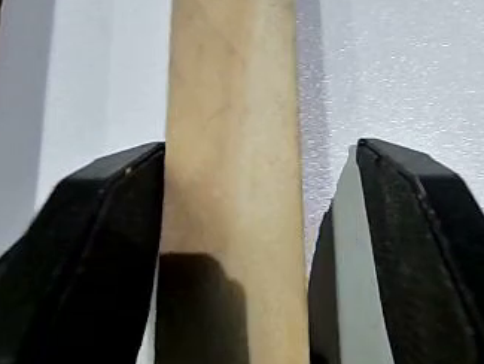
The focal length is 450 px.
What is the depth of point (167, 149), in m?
0.093
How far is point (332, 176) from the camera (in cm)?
10.8
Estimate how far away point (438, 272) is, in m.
0.061
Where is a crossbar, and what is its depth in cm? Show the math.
Pixel: (236, 17)
Endpoints: (166, 148), (300, 148)
Size in the image = 300 - 166 = 134 px
True size ≈ 2.8 cm
Depth = focal length * true size / size in the image = 450 * 2.8 / 134 = 9.4 cm
